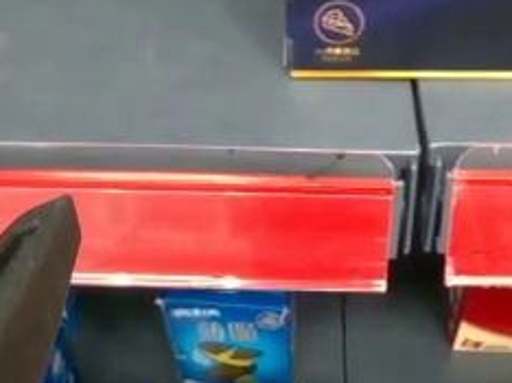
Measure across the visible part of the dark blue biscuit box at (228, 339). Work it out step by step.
Physical size ≈ 9.3 cm
Edge pixels: (171, 339), (292, 339)
Size in pixels = 292 - 171 = 121 px
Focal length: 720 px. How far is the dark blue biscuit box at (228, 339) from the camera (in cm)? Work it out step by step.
Depth = focal length × physical size / size in pixels = 720 × 9.3 / 121 = 55.3 cm
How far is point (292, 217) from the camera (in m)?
0.234
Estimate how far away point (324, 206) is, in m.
0.231
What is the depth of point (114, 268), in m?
0.245
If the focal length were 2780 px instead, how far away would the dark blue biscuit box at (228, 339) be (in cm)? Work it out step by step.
Depth = focal length × physical size / size in pixels = 2780 × 9.3 / 121 = 213.7 cm
